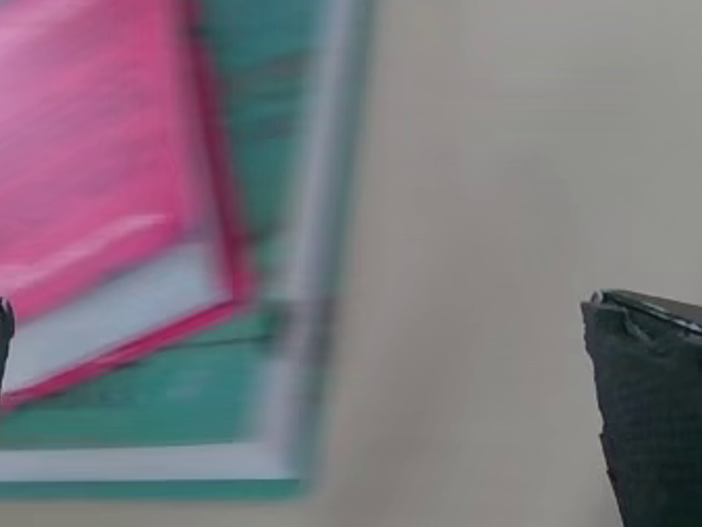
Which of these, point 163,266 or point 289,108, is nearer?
point 163,266

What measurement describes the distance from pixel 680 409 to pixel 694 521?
0.01 meters

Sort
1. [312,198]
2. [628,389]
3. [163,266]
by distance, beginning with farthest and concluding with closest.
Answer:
1. [312,198]
2. [163,266]
3. [628,389]

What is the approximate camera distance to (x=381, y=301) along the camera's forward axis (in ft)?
0.73

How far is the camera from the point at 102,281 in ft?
0.64

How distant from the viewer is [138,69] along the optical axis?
23.9 cm

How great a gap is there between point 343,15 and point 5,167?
0.404 feet

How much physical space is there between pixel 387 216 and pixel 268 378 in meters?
0.07

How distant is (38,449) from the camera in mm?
214

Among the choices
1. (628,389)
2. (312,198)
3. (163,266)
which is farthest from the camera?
(312,198)

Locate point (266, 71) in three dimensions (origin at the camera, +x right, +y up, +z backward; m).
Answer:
(-0.027, 0.062, -0.261)

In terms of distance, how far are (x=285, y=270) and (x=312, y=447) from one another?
4.5 cm

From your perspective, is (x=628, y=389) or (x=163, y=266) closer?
(x=628, y=389)

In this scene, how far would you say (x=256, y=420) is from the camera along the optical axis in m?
0.19

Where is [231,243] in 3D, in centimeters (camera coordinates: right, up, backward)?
(-3.1, 0.5, -20.9)

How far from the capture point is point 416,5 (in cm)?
29.1

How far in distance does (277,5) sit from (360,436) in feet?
0.51

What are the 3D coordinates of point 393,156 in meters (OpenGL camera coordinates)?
(0.012, 0.032, -0.252)

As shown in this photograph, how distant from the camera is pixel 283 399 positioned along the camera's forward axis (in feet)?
0.66

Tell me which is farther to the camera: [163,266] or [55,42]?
[55,42]

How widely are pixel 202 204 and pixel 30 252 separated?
0.164 feet

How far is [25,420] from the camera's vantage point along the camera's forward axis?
0.719ft

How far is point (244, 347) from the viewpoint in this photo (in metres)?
0.20
